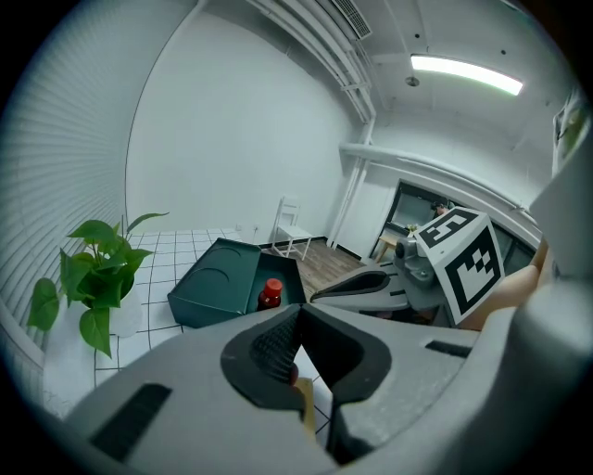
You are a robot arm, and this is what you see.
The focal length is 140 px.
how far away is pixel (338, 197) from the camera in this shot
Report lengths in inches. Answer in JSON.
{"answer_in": 114.2}

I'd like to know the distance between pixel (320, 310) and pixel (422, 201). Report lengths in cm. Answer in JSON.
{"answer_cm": 322.2}

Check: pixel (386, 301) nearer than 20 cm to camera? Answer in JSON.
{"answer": true}

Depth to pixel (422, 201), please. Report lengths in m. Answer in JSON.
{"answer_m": 2.135}

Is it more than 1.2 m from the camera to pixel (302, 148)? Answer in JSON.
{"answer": true}

